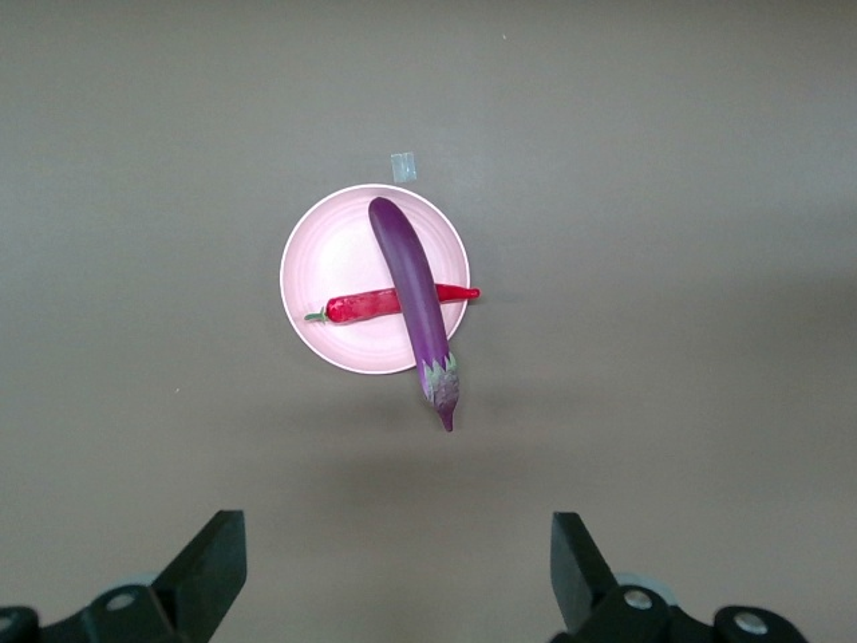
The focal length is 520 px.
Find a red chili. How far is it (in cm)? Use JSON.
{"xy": [362, 307], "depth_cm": 54.8}
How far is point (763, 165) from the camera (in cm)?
55.7
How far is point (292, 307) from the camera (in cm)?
54.5
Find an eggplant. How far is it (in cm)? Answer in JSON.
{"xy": [399, 244], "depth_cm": 50.9}
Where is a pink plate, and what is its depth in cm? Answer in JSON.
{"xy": [331, 255], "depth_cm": 55.6}
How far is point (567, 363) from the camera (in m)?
0.579
